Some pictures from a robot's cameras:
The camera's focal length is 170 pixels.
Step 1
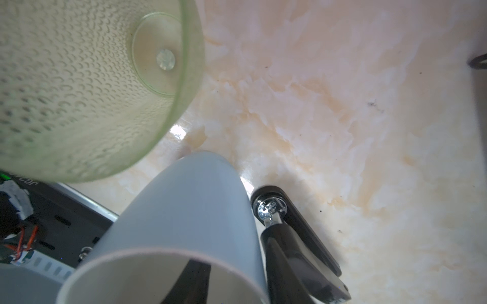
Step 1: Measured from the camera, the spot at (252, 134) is 14.8 centimeters away.
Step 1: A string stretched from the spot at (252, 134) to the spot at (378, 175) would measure 13.0 centimeters.
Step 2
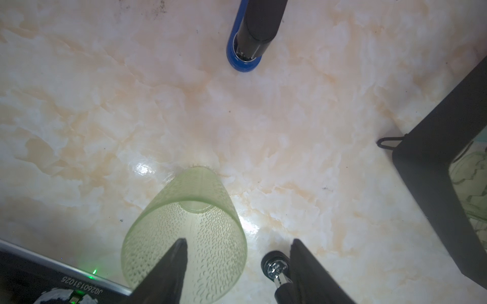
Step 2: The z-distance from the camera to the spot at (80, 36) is 15.5 centimeters.
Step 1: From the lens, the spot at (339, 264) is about 21.1 centimeters away.
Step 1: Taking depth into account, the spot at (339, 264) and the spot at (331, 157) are 14.2 centimeters apart.
